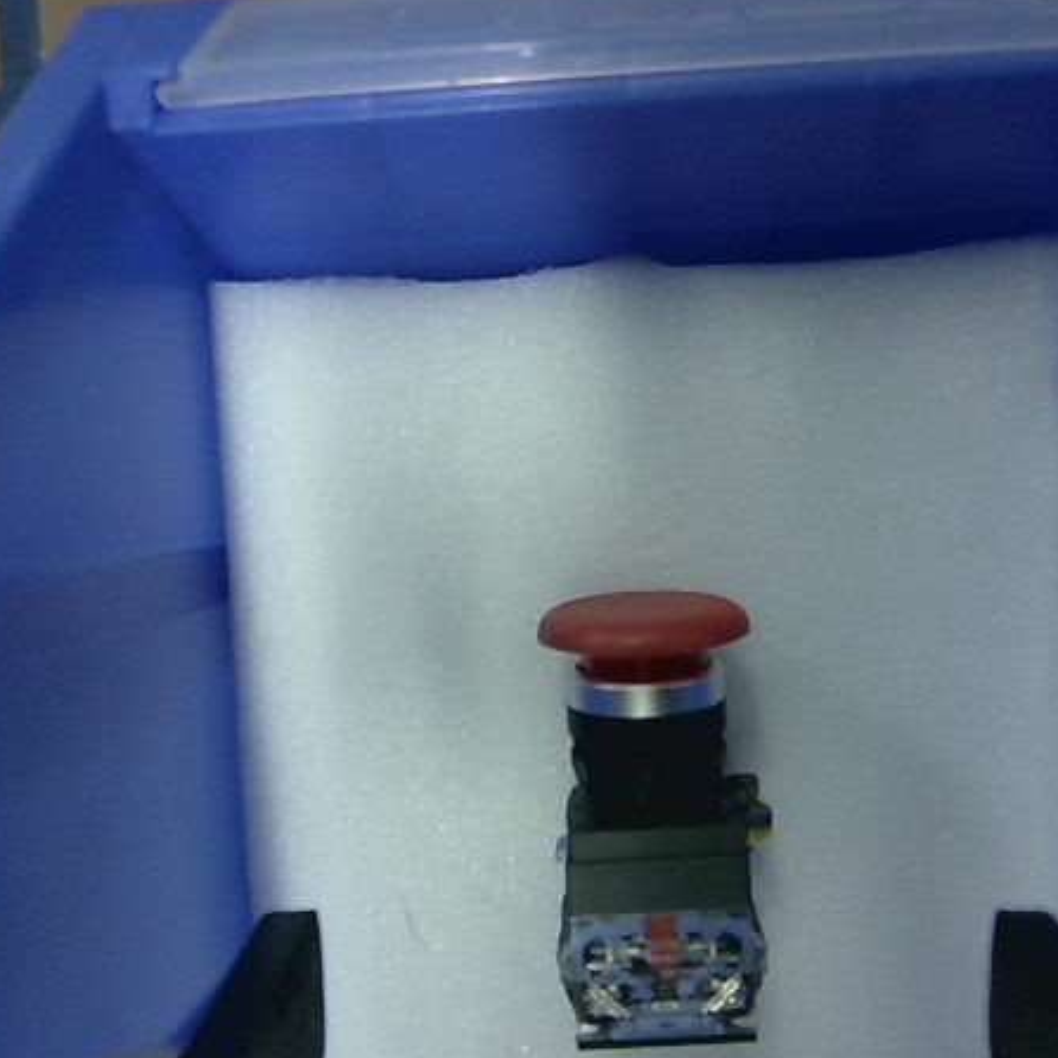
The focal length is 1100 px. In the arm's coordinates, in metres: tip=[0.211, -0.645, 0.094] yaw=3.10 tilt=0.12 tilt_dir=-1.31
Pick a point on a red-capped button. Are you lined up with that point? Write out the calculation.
Red-capped button: at (635, 635)
Spot straight below the gripper: (660, 868)
Gap right in the image ≈ -0.004 m
Gap up in the image ≈ 0.041 m
Image right, in the arm's axes = (cos(yaw), sin(yaw)) = (cos(3.10), sin(3.10)) = (-0.999, 0.042)
Image up, in the arm's axes = (-sin(yaw), cos(yaw)) = (-0.042, -0.999)
Move = gap right × image right + gap up × image up = -0.004 × (-0.999, 0.042) + 0.041 × (-0.042, -0.999) = (0.002, -0.041) m
Goal = tip + move = (0.211, -0.645) + (0.002, -0.041) = (0.213, -0.686) m
Length of the move = √(0.002² + (-0.041)²) = 0.041 m
Lined up (within 0.02 m)? 0.041 ≥ 0.02, so no
